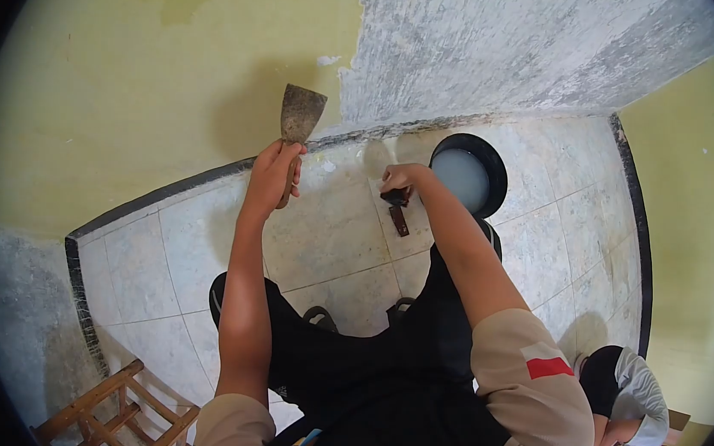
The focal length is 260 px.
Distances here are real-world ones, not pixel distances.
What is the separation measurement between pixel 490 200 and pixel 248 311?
0.649 meters

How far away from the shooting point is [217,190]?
811mm

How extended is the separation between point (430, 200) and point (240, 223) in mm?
322

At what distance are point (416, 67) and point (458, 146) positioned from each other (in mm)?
284

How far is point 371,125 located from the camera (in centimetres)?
74.1

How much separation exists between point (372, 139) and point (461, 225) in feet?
1.800

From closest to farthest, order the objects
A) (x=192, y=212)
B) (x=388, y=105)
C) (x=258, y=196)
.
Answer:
1. (x=258, y=196)
2. (x=388, y=105)
3. (x=192, y=212)

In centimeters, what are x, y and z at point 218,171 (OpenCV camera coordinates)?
(-45.2, -16.1, 75.7)

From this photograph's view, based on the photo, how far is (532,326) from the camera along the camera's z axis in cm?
21.8

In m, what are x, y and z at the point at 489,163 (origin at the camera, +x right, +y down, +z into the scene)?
(0.378, -0.169, 0.673)

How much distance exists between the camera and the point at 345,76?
0.464 meters

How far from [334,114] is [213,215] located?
53.7 centimetres

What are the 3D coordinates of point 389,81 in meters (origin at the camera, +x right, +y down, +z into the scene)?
(0.068, -0.312, 0.516)

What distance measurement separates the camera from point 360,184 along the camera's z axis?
0.849m

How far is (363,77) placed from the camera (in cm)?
48.2

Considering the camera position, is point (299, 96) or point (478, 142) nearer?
point (299, 96)

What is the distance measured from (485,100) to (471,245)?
58.7 centimetres

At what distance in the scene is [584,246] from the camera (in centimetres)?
87.8

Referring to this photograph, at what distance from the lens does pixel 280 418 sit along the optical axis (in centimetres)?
40.3

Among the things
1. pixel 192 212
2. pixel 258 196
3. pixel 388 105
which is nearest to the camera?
pixel 258 196

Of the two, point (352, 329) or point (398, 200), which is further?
point (352, 329)

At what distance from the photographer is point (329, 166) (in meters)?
0.845

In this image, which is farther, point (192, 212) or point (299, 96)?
point (192, 212)
